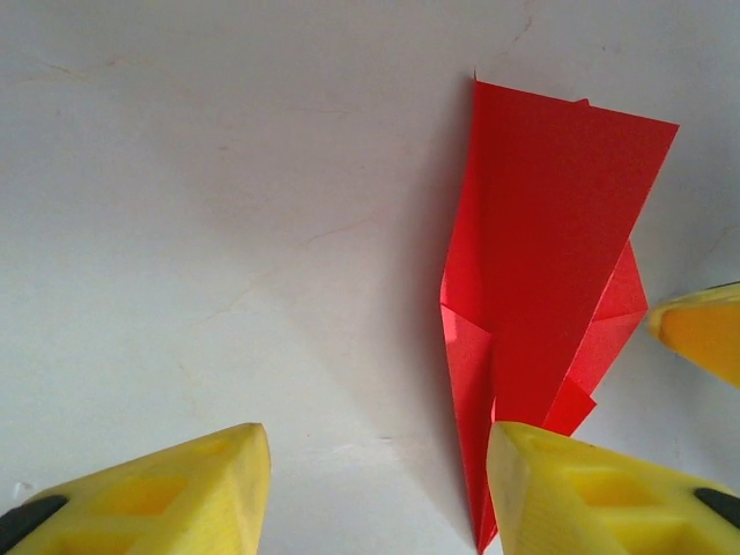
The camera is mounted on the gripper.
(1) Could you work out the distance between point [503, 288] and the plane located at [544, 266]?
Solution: Approx. 2.0 centimeters
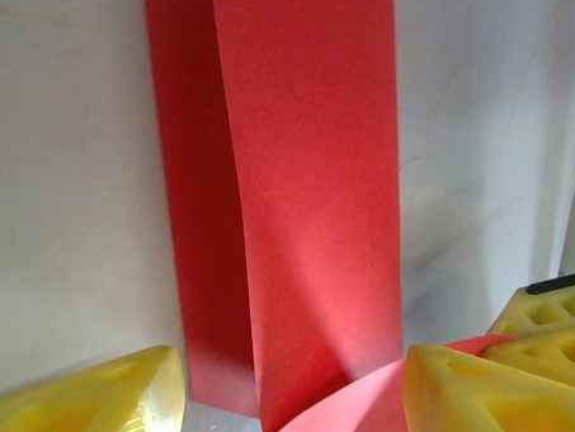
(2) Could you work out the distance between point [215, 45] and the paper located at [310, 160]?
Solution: Approx. 3.7 centimeters
